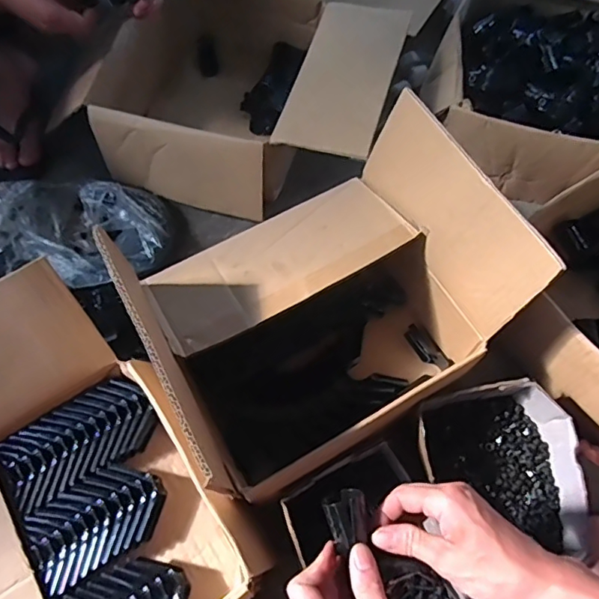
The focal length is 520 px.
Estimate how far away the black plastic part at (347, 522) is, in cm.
42.1
